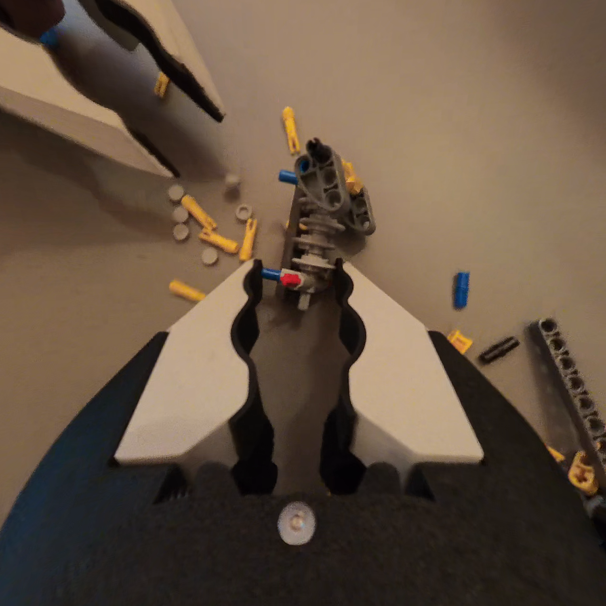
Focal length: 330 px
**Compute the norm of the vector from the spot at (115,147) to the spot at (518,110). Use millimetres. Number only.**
174

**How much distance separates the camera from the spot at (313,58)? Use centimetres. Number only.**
16.0

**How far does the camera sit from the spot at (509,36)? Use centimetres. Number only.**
15.1

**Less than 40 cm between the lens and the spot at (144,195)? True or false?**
True.

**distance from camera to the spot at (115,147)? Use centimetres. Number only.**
11.6

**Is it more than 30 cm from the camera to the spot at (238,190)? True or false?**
False.

